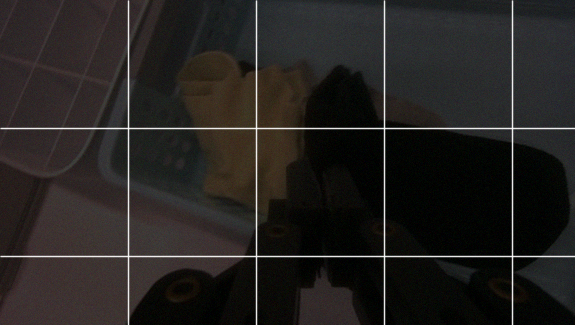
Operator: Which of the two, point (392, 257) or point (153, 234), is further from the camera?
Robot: Point (153, 234).
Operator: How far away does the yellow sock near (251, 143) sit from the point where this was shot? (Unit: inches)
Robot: 8 inches.
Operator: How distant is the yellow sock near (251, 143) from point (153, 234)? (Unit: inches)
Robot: 5 inches.
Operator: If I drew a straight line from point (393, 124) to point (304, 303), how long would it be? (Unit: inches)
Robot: 6 inches.
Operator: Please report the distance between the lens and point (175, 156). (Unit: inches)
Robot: 9 inches.
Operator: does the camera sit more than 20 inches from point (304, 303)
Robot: No.
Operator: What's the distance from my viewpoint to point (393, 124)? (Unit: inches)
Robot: 8 inches.
